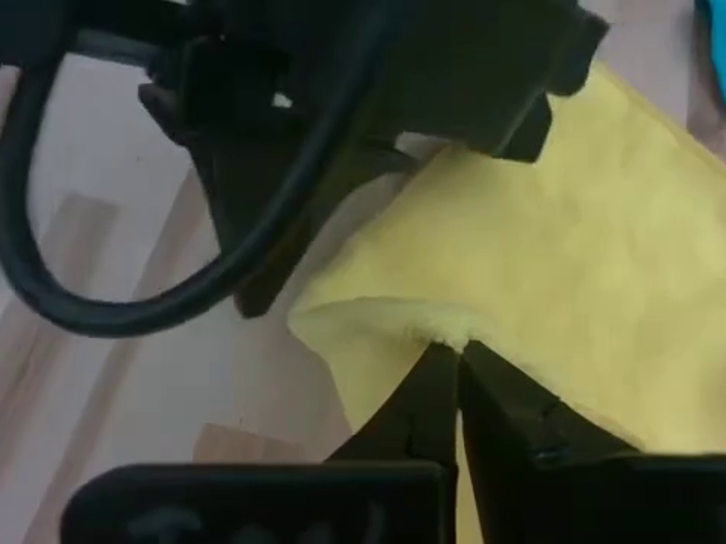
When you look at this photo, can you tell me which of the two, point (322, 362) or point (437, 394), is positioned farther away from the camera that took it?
point (322, 362)
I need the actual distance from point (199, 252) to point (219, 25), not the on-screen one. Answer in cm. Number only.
11.1
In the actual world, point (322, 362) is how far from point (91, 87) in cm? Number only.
16.4
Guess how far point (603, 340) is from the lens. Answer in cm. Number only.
18.3
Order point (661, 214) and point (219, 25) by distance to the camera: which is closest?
point (219, 25)
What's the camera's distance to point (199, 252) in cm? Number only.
20.7
